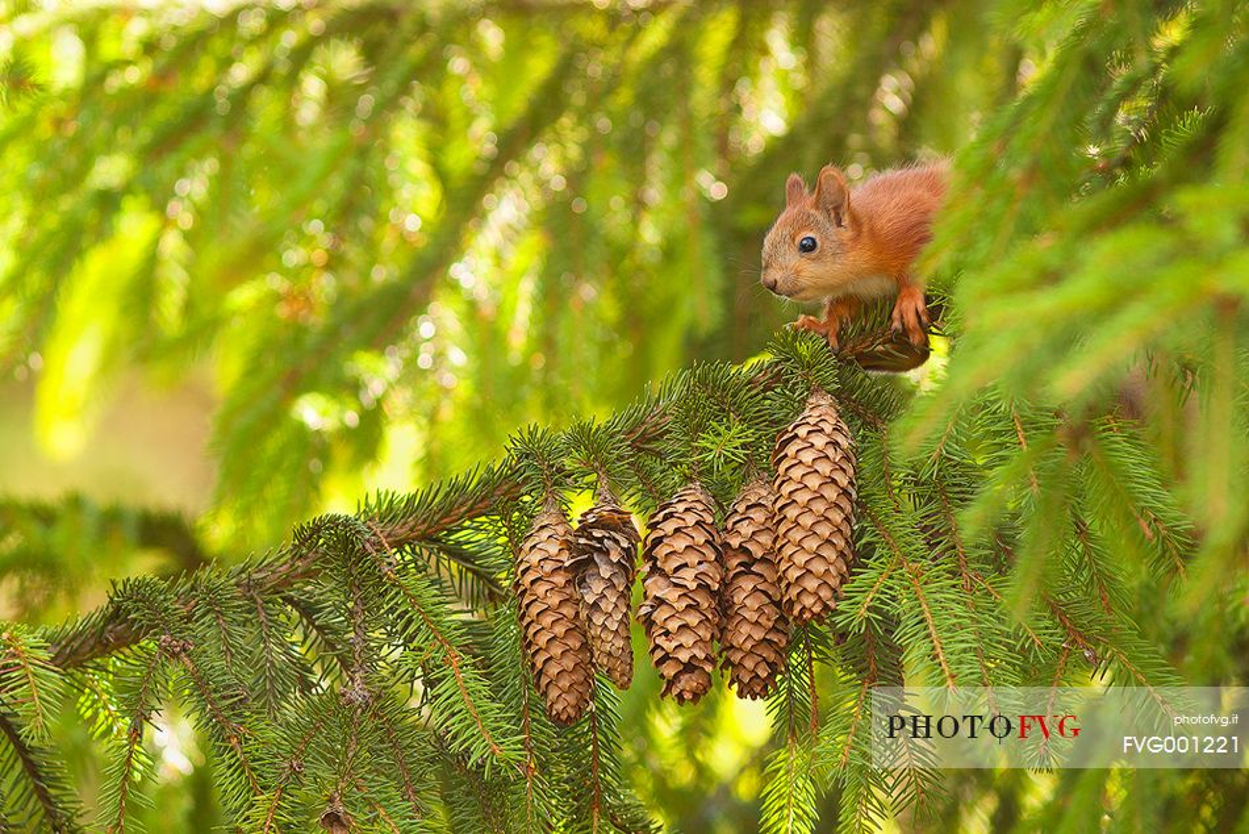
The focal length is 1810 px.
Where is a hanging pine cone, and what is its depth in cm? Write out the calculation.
Location: (814, 509)
Edges: (811, 620), (819, 391)
Size in the image = sqrt((819 - 811)^2 + (620 - 391)^2) = 229 px
Actual size: about 11.3 cm
Depth = focal length * actual size / size in the image = 1810 * 11.3 / 229 = 89.3 cm
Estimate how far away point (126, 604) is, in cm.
95.5
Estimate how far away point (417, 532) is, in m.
0.97
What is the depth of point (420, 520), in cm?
97.5
